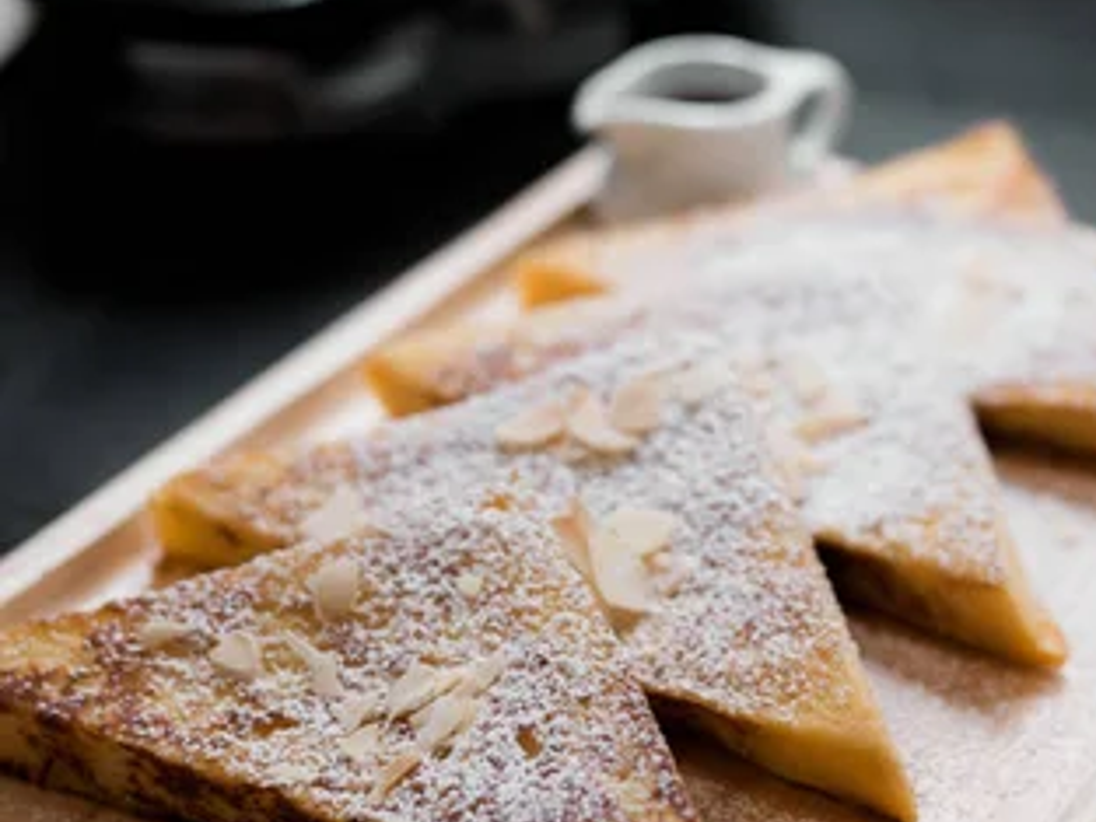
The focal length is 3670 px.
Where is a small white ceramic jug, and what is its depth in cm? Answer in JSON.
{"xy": [709, 120], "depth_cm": 90.3}
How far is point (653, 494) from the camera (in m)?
0.79
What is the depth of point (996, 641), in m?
0.79
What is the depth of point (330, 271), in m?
0.93
